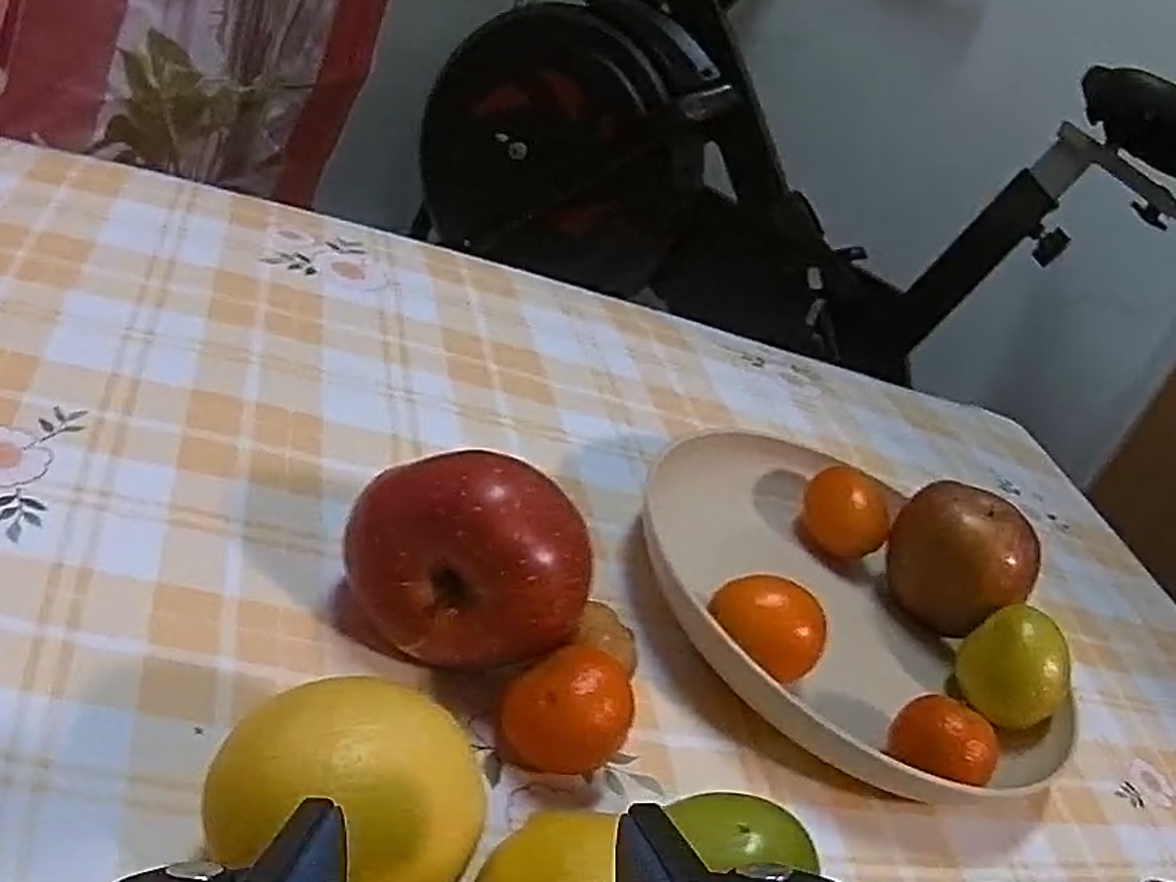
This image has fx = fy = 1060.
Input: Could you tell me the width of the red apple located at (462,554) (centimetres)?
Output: 6.6
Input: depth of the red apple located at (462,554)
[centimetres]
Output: 27.0
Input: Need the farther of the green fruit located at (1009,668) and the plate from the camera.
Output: plate
